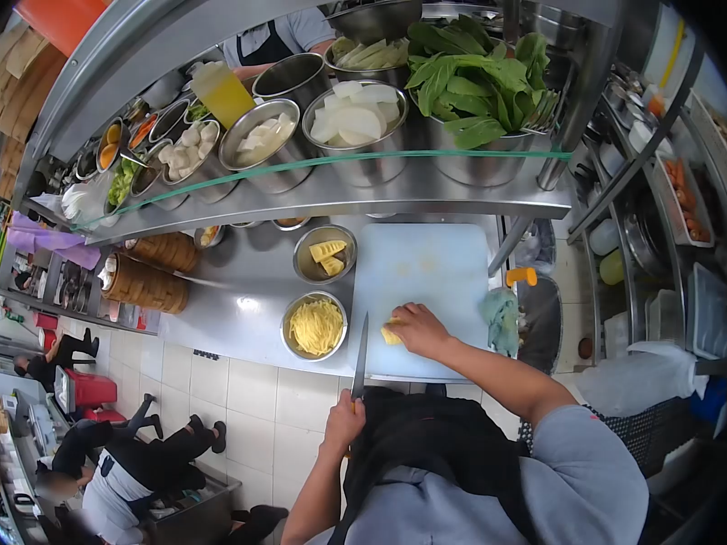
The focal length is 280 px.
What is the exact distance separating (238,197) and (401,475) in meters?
0.512

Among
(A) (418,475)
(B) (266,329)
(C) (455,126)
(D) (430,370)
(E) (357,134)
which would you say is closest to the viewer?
(C) (455,126)

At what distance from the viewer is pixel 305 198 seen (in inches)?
16.01

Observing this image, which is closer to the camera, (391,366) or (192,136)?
(192,136)

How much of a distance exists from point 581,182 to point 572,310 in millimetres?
769

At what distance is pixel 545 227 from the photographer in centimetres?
102.4

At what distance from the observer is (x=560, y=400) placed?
33.2 centimetres

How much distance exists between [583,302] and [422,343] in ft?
4.172

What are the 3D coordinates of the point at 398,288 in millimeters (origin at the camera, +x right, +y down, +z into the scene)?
(86, 38, 690)

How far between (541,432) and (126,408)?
9.388 ft

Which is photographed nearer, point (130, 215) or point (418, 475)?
point (418, 475)

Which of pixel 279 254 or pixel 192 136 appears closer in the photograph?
pixel 192 136

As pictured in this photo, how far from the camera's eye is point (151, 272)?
71.2cm

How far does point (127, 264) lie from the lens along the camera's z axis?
0.634 metres

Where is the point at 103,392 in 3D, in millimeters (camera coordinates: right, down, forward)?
(-2436, 1128, 1582)

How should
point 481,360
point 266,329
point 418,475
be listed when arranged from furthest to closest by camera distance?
1. point 266,329
2. point 481,360
3. point 418,475

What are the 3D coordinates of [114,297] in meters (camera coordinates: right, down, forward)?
(-0.742, 0.069, 0.586)

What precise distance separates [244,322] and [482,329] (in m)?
0.684

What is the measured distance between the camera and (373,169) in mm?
347

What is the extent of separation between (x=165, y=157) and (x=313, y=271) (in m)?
0.498

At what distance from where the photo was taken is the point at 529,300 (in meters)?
1.151

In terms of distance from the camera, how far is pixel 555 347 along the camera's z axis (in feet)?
2.870

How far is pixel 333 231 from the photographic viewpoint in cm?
75.0
